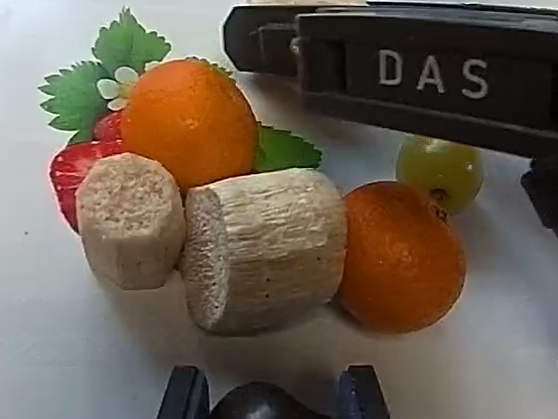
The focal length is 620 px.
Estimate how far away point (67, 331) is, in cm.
13.4
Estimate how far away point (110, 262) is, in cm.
13.1
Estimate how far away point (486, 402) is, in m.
0.151
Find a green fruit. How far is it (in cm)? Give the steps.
Pixel: (449, 170)
Edge pixels: (404, 141), (477, 193)
Size in the image = √((477 − 404)² + (193 − 141)²) = 90 px
Actual size ≈ 2.5 cm
Depth = focal length × actual size ÷ size in the image = 620 × 2.5 ÷ 90 = 17.2 cm
